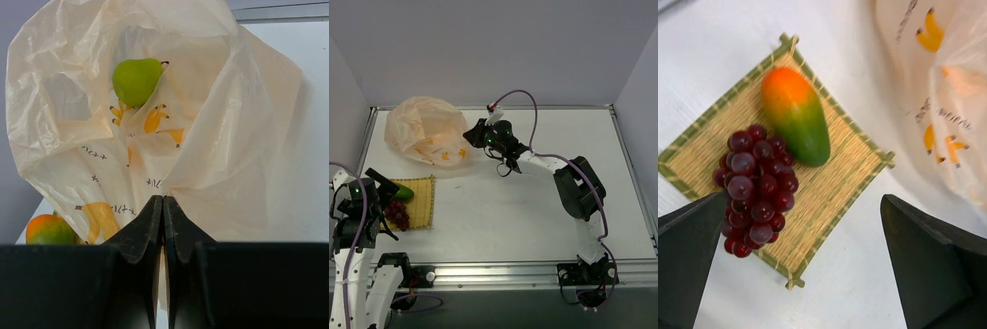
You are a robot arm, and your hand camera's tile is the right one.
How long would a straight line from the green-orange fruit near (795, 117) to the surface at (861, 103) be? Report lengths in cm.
14.4 centimeters
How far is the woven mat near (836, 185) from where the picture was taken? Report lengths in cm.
35.8 centimeters
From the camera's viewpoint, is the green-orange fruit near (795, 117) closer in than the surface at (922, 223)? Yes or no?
No
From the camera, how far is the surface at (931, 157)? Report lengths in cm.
33.5 centimeters
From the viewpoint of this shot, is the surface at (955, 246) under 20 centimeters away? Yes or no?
Yes
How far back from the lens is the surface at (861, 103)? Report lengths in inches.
15.2 inches
